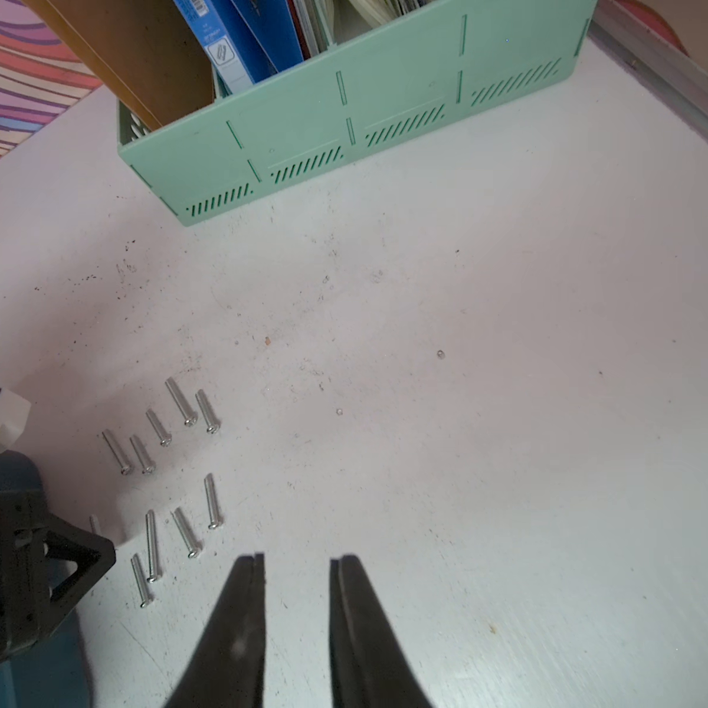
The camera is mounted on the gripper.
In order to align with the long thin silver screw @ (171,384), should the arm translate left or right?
left
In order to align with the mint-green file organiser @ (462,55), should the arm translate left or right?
right
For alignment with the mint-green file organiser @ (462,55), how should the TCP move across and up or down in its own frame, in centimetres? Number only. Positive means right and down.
10.1, -13.6
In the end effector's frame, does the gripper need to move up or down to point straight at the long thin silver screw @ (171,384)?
down
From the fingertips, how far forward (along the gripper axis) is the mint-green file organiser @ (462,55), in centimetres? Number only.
25.9
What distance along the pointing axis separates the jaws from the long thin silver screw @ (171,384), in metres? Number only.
0.213
